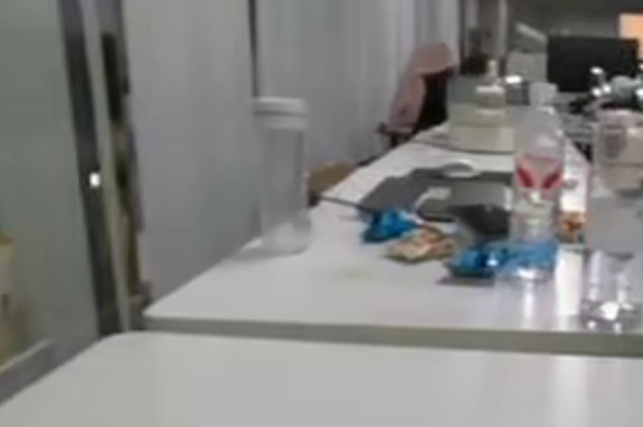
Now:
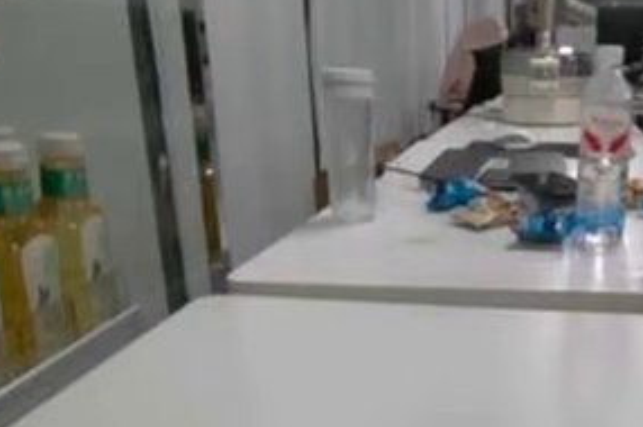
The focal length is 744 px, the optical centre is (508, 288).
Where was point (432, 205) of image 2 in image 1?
[367, 236]
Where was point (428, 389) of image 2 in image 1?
out of view
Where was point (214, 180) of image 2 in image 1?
[135, 210]
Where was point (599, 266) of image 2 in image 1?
[529, 302]
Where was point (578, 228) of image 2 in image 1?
[511, 262]
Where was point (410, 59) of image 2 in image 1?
[360, 82]
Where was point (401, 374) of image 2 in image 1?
[315, 418]
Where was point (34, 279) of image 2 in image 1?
out of view
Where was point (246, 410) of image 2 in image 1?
out of view
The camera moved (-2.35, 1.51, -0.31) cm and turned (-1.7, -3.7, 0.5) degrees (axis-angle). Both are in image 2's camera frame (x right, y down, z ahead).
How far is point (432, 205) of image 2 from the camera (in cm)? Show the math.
In image 1: (367, 236)
Lens distortion: small
Without the rotation = (367, 236) rotated by (1.7, 3.7, -0.5) degrees = (415, 215)
Disparity in x = 415 - 432 = -17 px
Pixels from centre = 415 - 508 = -93 px
Depth = (focal length * move right - pixels from centre * move ahead) / disparity = (744 * (-2.35) - (-93) * (-0.31)) / (-17) = (-1748.4 - 28.83) / (-17) = -1777.23 / (-17) = 104.5 cm
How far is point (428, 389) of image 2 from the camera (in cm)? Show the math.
In image 1: out of view, so can't triangulate
Depth ~ 50.2 cm
